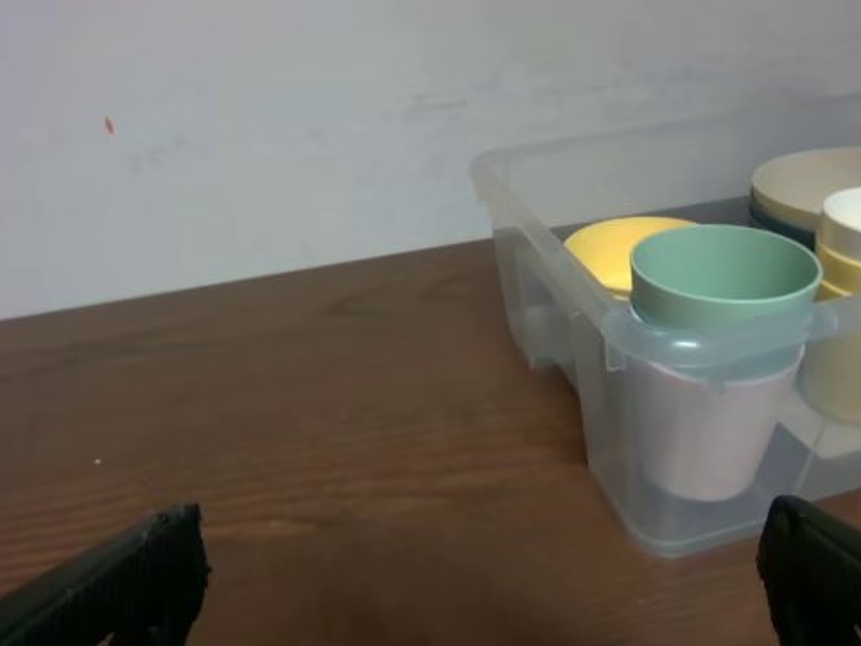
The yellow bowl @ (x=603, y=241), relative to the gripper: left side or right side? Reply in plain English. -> To reach the yellow bowl @ (x=603, y=241), the hand has to go right.
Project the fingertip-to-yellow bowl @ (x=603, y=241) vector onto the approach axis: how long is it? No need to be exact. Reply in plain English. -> The yellow bowl @ (x=603, y=241) lies ahead of the gripper tips, along the gripper axis, by 0.34 m.
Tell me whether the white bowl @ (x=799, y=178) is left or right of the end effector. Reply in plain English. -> To bring the tool in line with the white bowl @ (x=799, y=178), nudge it right.
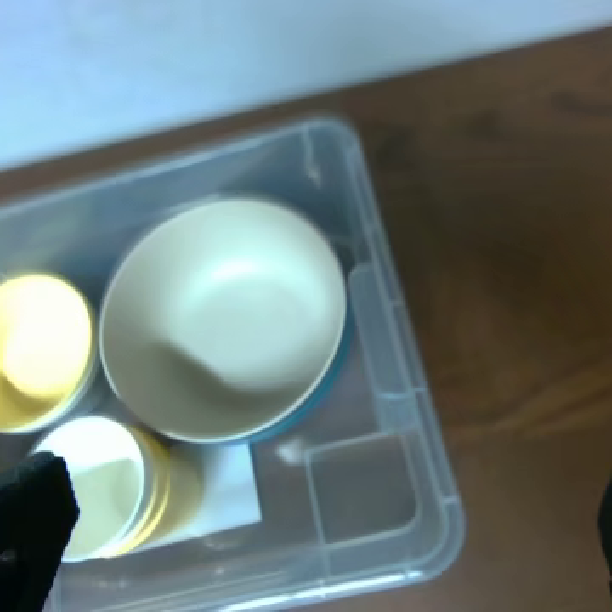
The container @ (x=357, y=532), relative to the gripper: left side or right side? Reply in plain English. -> To reach the container @ (x=357, y=532), the hand has to go right.
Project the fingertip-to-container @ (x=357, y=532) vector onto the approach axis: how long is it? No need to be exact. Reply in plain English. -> The container @ (x=357, y=532) lies ahead of the gripper tips, along the gripper axis, by 0.22 m.
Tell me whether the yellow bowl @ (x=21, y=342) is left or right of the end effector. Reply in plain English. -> To bring the tool in line with the yellow bowl @ (x=21, y=342), nudge it left.
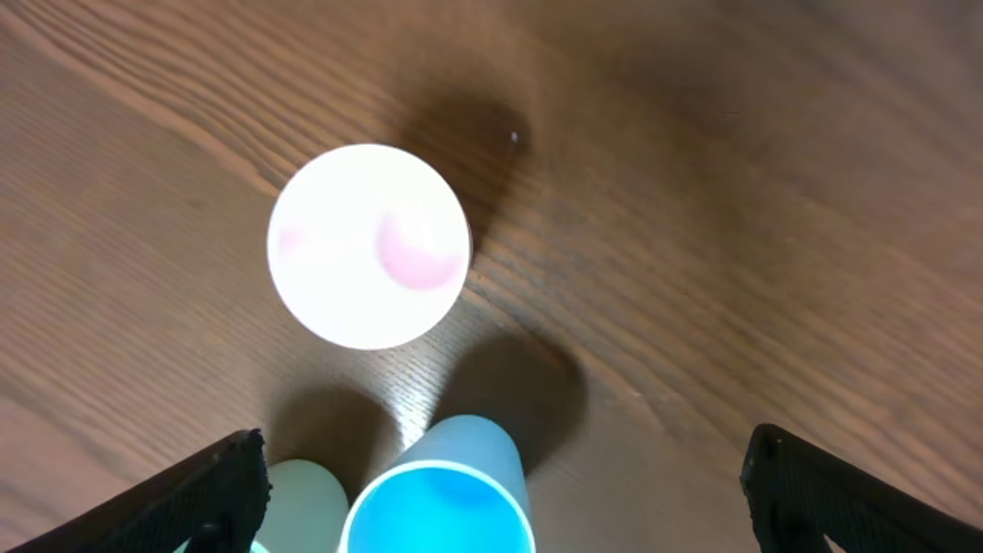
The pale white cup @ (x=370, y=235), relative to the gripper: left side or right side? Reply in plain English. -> To reach the pale white cup @ (x=370, y=235), the hand has to go left.
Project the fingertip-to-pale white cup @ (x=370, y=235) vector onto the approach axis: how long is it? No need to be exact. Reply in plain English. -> The pale white cup @ (x=370, y=235) lies ahead of the gripper tips, along the gripper axis, by 0.17 m.
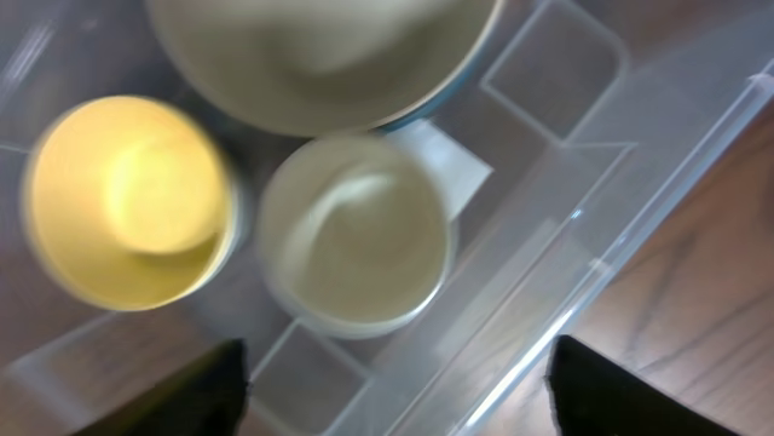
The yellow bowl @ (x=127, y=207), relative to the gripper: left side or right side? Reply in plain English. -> To reach the yellow bowl @ (x=127, y=207), the hand has to go left.
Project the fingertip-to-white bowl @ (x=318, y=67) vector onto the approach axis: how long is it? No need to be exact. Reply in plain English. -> The white bowl @ (x=318, y=67) lies ahead of the gripper tips, along the gripper axis, by 0.19 m.
